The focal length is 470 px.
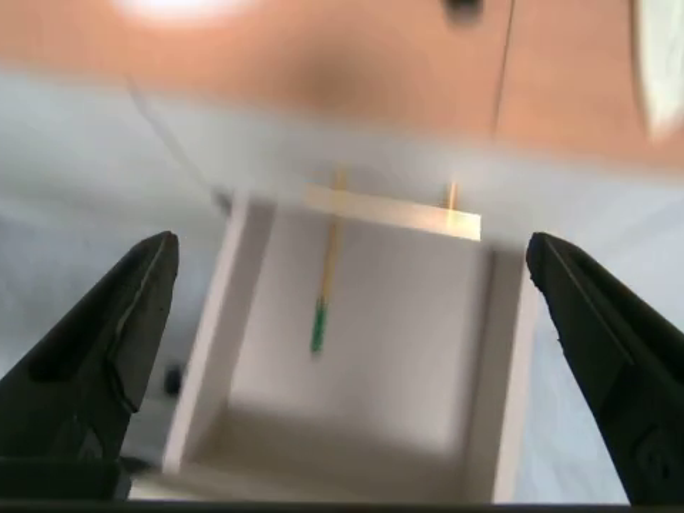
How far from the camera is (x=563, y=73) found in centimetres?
25.5

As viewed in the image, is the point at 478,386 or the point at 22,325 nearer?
the point at 478,386

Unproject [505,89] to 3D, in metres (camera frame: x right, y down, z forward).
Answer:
(0.087, -0.090, 0.253)

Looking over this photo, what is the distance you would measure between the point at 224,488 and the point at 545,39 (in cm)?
48.8

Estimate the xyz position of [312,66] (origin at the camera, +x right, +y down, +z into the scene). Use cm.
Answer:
(-1.7, -10.6, 25.9)

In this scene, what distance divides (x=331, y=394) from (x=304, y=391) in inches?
1.34

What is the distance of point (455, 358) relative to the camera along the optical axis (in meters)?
0.579

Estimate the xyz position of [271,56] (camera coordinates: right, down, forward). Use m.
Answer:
(-0.040, -0.113, 0.261)

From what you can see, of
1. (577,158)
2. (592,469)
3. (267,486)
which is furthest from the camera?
(592,469)

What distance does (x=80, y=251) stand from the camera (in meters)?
1.012

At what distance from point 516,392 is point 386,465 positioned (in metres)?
0.207

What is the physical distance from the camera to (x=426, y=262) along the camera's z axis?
0.610 meters

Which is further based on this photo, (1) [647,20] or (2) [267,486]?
(2) [267,486]

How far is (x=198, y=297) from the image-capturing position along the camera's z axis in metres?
0.974

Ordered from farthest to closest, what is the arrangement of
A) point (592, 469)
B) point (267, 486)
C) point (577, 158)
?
point (592, 469) > point (267, 486) > point (577, 158)

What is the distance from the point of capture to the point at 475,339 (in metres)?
0.582

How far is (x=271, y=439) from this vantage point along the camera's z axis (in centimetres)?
58.0

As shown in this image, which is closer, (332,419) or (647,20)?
(647,20)

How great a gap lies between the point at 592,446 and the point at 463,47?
2.845 feet

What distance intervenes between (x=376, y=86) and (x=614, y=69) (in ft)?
0.421

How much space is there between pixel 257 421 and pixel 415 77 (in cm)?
47.1

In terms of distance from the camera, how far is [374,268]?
0.610 meters

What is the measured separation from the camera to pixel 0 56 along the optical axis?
0.266 meters
